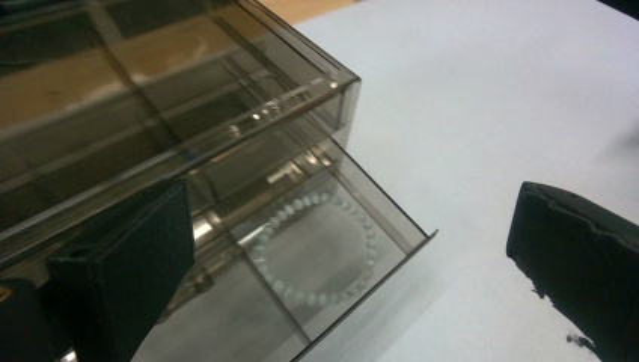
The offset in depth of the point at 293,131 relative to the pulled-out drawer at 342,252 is -66 mm.
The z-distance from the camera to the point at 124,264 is 61 mm.
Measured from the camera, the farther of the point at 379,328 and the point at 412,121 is the point at 412,121.
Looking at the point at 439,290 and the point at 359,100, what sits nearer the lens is the point at 439,290.
